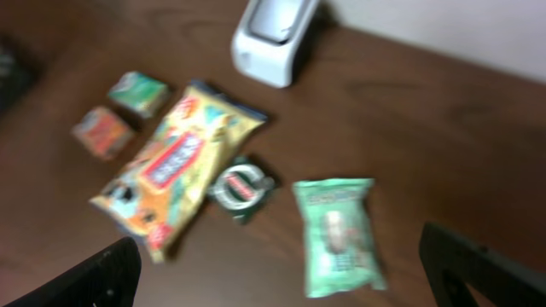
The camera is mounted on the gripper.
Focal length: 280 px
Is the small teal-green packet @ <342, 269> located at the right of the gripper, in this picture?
yes

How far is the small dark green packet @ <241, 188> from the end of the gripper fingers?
Around 24 centimeters to the small dark green packet @ <241, 188>.

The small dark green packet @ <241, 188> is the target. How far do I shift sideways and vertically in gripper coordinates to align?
Aligning the claw with the small dark green packet @ <241, 188> in the gripper's frame takes 4 centimeters left and 11 centimeters down.

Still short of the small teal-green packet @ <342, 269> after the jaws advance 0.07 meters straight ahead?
yes

